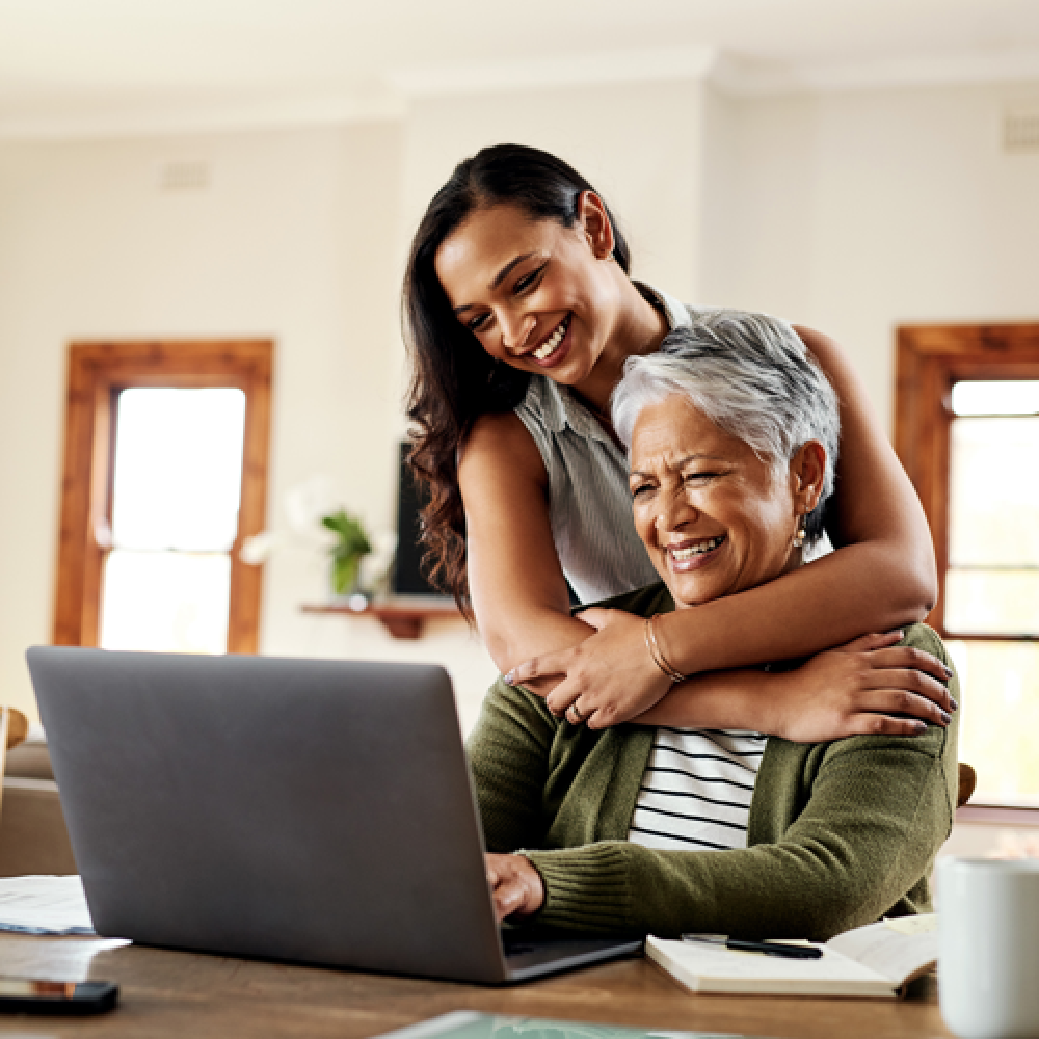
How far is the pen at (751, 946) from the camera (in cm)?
98.8
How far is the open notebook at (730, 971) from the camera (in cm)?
93.5
